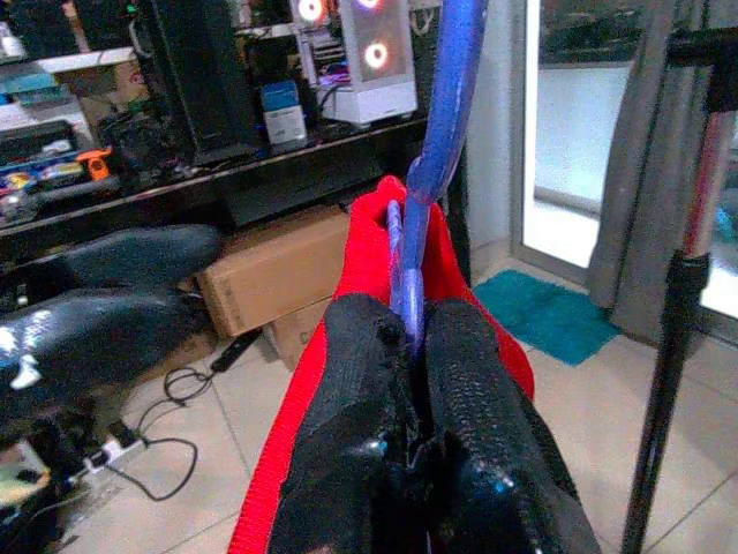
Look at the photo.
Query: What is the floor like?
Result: The floor is covered in light beige tiles.
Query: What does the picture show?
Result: A black and red gripper holds a shiny purple-blue tube-like object in a cluttered room with computer equipment, cardboard boxes and a glass door.
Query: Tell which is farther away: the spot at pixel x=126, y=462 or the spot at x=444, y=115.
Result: The spot at pixel x=126, y=462.
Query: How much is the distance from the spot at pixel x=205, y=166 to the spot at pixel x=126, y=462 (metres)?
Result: 0.786 m.
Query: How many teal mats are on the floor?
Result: Just one.
